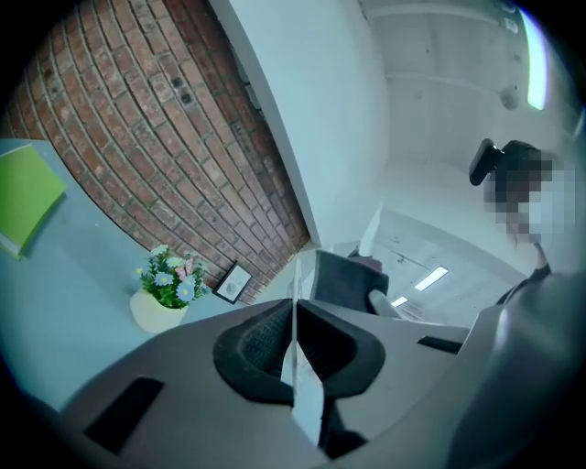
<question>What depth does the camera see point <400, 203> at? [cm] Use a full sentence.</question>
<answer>The estimated depth of point <400, 203> from the camera is 117.5 centimetres.</answer>
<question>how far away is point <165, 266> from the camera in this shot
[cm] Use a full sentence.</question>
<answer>Looking through the camera, point <165, 266> is about 20.7 centimetres away.</answer>
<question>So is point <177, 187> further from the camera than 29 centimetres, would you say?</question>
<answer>yes</answer>
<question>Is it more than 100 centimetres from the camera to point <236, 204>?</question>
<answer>no</answer>
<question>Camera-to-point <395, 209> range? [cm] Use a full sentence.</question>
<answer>From the lens, point <395, 209> is about 116.7 centimetres away.</answer>
